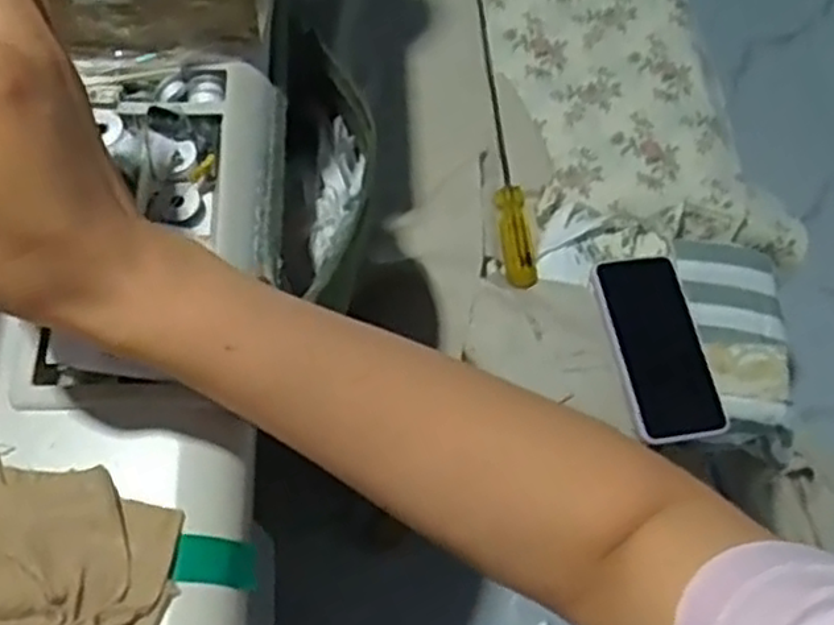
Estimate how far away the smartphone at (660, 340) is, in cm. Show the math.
Opposite edges: (632, 259), (688, 441)
Actual size parallel to the image plane: about 15.6 cm
Size in pixels = sqrt((688 - 632)^2 + (441 - 259)^2) = 190 px
Focal length: about 850 px
Depth = focal length * actual size / size in pixels = 850 * 15.6 / 190 = 69.8 cm
